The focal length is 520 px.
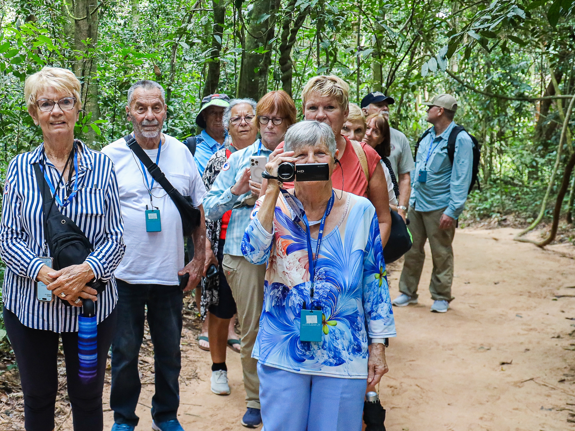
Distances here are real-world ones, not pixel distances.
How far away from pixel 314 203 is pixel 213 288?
6.37 feet

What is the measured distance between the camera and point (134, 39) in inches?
369

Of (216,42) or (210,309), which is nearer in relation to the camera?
(210,309)

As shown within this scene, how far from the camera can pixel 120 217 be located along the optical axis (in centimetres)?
265

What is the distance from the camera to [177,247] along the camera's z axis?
3182mm

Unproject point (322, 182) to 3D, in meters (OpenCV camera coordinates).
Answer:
(0.15, -0.14, 2.22)

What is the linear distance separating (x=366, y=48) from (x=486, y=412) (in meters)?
5.80

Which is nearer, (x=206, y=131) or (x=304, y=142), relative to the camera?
(x=304, y=142)

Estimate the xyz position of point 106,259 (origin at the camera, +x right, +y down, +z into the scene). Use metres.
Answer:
(-0.84, 0.21, 2.44)

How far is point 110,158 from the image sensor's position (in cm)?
297

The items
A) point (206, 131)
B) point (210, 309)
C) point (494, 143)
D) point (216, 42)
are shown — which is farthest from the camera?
point (494, 143)

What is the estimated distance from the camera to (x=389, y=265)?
28.5 feet

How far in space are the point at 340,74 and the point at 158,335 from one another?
720cm

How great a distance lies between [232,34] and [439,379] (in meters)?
4.58

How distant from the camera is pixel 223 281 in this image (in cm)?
394

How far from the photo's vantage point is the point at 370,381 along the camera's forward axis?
2.17 meters

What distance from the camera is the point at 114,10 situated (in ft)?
33.4

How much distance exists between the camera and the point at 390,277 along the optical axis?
806 centimetres

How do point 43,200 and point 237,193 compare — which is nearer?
point 43,200

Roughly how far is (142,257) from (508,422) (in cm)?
273

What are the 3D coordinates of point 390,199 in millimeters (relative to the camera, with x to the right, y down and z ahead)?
(852, -135, 4322)

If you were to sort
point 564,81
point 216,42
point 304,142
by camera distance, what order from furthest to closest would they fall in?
point 564,81 > point 216,42 > point 304,142

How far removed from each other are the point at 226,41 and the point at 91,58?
1.94 meters
